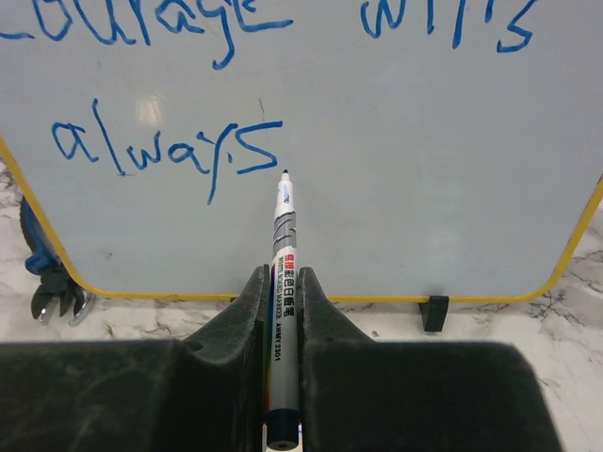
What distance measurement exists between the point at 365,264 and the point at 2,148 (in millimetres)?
229

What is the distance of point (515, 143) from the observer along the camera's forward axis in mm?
194

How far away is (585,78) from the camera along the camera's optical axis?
0.173 meters

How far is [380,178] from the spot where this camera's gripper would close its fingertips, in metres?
0.092

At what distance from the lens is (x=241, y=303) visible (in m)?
0.106

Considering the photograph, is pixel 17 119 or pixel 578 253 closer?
pixel 17 119

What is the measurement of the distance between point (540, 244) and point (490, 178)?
0.216 ft

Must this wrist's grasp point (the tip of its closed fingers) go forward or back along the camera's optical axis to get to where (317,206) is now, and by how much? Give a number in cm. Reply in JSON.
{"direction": "forward", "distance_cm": 7.5}

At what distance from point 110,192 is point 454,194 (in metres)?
0.206

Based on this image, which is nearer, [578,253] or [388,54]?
[388,54]

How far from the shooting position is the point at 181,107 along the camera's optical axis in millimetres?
191

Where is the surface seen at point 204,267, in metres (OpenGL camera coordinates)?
(-0.070, -0.028, -0.260)

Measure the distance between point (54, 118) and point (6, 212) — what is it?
0.727ft

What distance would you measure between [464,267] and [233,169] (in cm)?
16.5

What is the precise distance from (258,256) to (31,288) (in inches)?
8.33

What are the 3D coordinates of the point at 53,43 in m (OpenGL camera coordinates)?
(-0.120, 0.089, -0.175)

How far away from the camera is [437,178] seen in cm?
20.8

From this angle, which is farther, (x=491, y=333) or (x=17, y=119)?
(x=491, y=333)

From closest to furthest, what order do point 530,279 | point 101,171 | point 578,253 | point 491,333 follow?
point 101,171 → point 530,279 → point 491,333 → point 578,253

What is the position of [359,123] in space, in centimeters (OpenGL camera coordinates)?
(2.8, 5.4, -19.1)

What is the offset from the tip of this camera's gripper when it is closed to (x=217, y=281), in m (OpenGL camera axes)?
(-0.057, -0.018, -0.118)

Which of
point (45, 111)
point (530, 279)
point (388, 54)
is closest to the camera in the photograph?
point (388, 54)

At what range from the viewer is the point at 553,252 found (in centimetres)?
23.8

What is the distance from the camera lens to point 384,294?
26.7cm

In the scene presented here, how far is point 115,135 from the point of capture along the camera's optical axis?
0.202 metres

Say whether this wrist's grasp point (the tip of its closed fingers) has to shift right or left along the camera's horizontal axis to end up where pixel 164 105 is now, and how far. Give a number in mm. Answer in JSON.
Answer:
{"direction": "left", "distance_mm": 67}

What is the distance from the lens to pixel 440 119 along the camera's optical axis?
0.187m
